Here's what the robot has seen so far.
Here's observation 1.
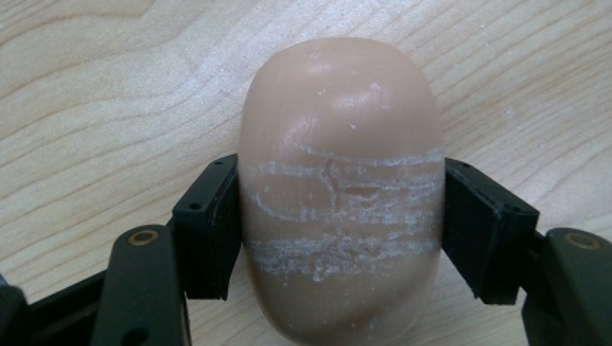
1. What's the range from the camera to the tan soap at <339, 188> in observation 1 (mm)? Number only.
67
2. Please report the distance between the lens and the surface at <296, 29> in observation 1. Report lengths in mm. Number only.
96
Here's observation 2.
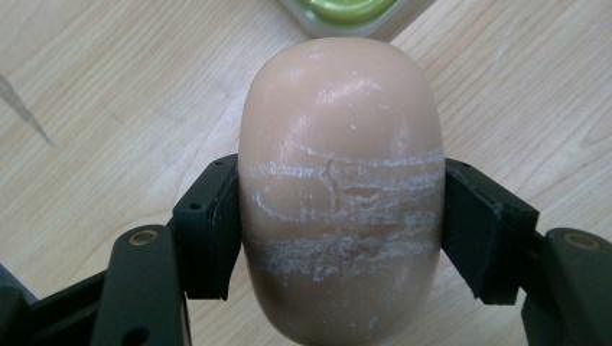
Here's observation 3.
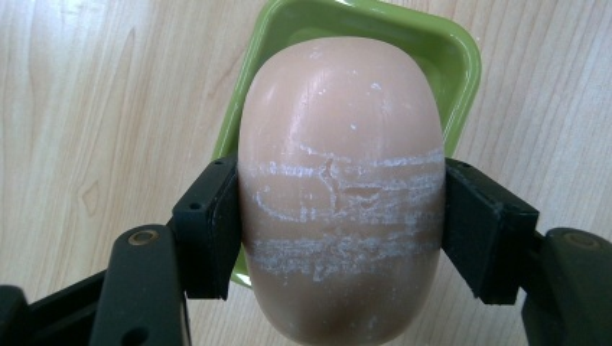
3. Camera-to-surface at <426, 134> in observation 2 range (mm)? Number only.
71
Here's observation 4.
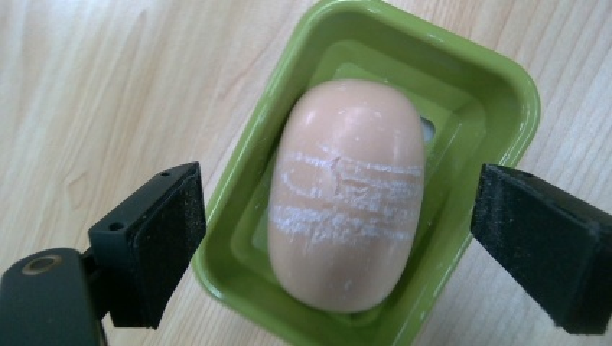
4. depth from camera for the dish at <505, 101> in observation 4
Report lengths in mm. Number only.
107
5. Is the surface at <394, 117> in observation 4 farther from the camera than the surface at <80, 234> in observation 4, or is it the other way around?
surface at <80, 234> in observation 4
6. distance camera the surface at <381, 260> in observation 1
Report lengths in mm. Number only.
71
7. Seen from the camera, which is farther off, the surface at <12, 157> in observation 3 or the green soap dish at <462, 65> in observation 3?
surface at <12, 157> in observation 3
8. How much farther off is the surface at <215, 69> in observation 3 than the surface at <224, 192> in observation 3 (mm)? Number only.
94
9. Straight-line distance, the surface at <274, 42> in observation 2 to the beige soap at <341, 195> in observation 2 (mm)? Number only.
106
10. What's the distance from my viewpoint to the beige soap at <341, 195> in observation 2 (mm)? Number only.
67
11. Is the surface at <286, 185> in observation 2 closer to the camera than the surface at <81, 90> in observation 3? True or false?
true
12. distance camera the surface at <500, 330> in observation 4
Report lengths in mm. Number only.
139
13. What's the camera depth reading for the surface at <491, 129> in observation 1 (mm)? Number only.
100
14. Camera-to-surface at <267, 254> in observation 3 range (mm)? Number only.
72
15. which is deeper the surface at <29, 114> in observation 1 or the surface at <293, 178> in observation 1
surface at <29, 114> in observation 1
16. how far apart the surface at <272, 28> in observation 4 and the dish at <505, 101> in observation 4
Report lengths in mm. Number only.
104
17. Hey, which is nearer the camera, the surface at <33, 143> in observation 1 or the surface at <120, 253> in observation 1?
surface at <120, 253> in observation 1
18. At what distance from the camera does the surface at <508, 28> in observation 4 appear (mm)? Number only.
133
